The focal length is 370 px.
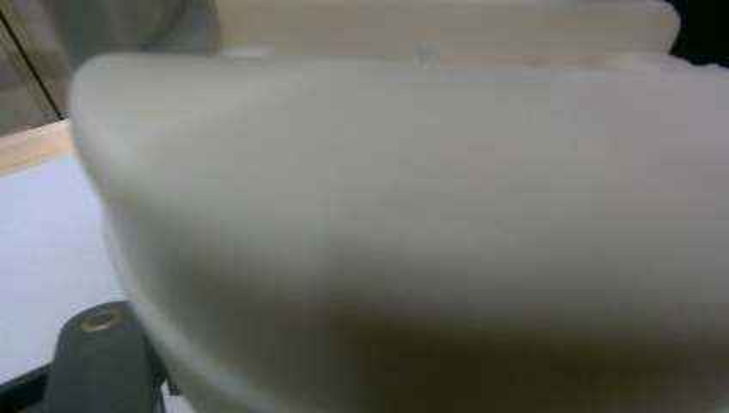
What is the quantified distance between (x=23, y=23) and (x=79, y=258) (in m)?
1.24

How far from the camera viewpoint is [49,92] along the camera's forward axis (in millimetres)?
1078

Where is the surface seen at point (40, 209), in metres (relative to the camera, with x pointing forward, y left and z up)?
(0.185, 0.162, -0.002)

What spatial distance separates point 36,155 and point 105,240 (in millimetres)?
154

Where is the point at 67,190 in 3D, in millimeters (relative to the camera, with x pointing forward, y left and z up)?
(197, 157, 8)

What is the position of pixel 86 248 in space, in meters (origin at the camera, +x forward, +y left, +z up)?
(0.166, 0.124, -0.019)

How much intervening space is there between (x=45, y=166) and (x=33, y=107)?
3.899 feet

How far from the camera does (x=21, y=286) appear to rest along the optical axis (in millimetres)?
150

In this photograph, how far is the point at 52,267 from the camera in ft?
0.52

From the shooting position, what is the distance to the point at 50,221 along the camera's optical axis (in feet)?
0.59

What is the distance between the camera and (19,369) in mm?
125

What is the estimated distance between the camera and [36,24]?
100.1cm

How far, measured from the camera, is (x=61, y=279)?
0.15 m

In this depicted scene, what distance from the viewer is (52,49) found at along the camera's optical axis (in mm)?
1043

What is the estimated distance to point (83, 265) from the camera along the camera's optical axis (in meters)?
0.16
